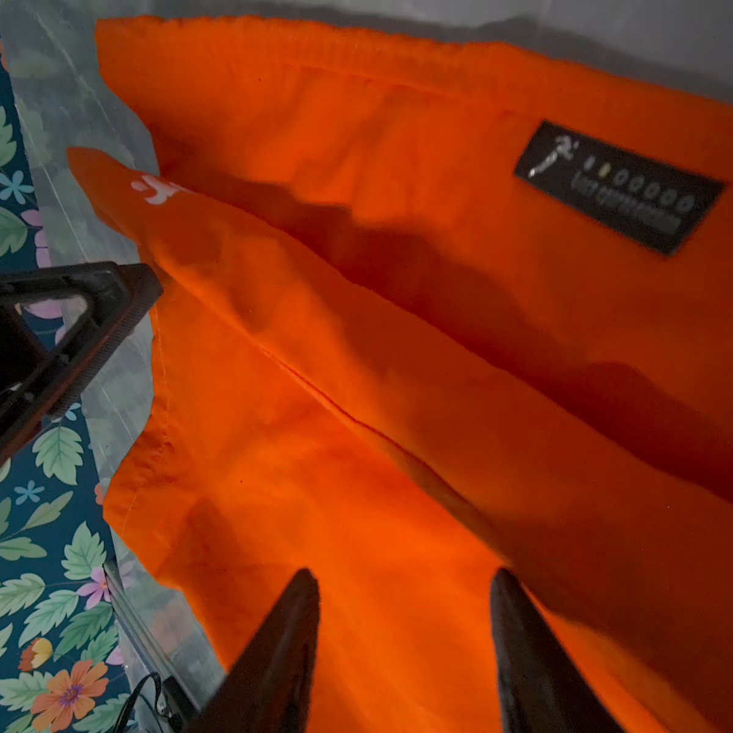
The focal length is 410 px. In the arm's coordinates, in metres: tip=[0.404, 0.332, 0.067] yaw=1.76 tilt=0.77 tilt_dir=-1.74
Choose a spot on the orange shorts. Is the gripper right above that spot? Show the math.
Orange shorts: pixel (678, 429)
Going straight down, the gripper lands at: (393, 588)
Gap right in the picture: about 0.045 m
Gap up in the picture: about 0.036 m
Picture right, in the arm's axes = (cos(yaw), sin(yaw)) = (cos(1.76), sin(1.76)) = (-0.188, 0.982)
Picture up, in the arm's axes = (-sin(yaw), cos(yaw)) = (-0.982, -0.188)
Move = gap right * picture right + gap up * picture up = 0.045 * (-0.188, 0.982) + 0.036 * (-0.982, -0.188) = (-0.044, 0.037) m
Goal = tip + move = (0.404, 0.332) + (-0.044, 0.037) = (0.360, 0.369) m
Distance to move = sqrt((-0.044)^2 + 0.037^2) = 0.057 m
Lined up (within 0.02 m)? 0.057 >= 0.02, so no
